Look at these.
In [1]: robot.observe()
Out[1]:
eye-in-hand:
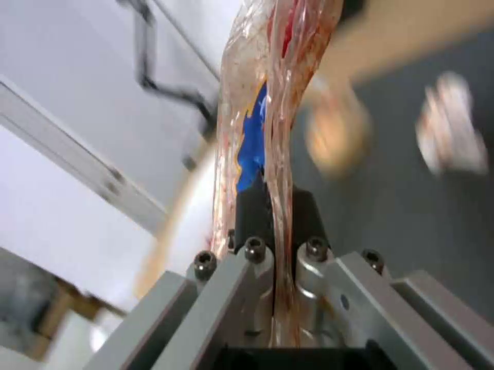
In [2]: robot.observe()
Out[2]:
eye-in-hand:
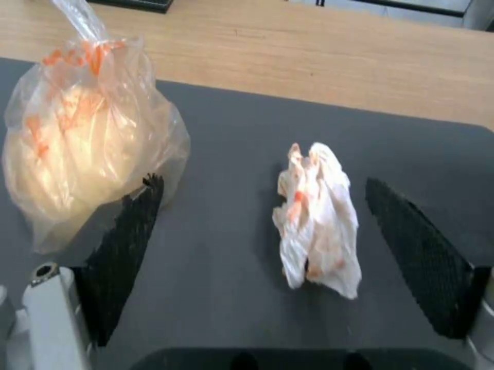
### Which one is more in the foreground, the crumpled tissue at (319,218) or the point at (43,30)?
The crumpled tissue at (319,218).

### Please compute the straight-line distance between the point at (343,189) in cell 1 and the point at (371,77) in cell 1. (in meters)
0.187 meters.

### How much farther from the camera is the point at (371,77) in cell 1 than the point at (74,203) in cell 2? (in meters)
0.335 meters.

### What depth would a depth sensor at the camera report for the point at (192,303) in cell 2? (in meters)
0.124 meters.

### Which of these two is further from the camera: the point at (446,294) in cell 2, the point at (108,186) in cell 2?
The point at (108,186) in cell 2.

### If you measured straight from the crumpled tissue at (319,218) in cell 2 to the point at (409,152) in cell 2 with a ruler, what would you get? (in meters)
0.151 meters.

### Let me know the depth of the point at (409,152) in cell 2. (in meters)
0.219 meters.

